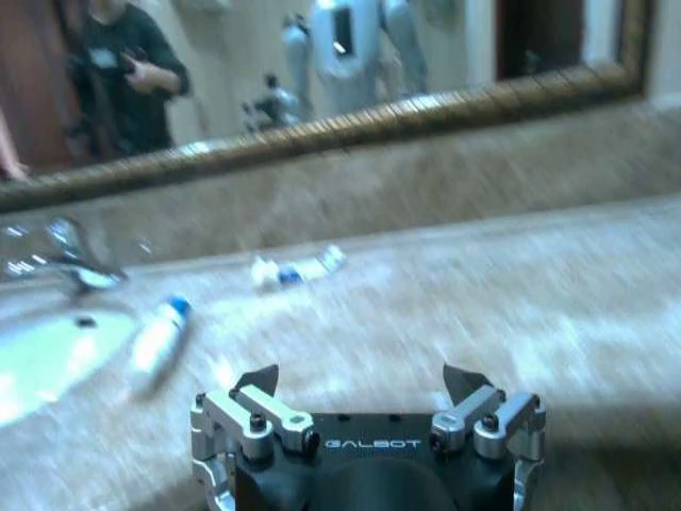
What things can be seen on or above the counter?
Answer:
A sink, a faucet, two white-and-blue tube-like items, a framed mirror and a gripper.
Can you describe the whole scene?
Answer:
A black and silver gripper reaches over a beige stone-look counter with a sink and faucet on the left. Two small white-and-blue items lie on the counter. Above it, a mirror in a gold-toned frame reflects a person in dark clothing and a pale robot.
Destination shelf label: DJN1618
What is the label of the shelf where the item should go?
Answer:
The destination shelf label is DJN1618.
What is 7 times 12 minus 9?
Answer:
7 times 12 minus 9 is 75.
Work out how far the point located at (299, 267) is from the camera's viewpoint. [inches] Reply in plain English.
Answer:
About 24.0 in.
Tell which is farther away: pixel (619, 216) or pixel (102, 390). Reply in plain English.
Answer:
I'd go with pixel (619, 216).
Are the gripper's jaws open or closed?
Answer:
Open, spread wide apart.
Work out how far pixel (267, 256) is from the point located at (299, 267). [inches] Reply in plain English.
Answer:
Best guess: 4.5 in.
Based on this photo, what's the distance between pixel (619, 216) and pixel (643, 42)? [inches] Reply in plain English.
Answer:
Approximately 8.1 in.
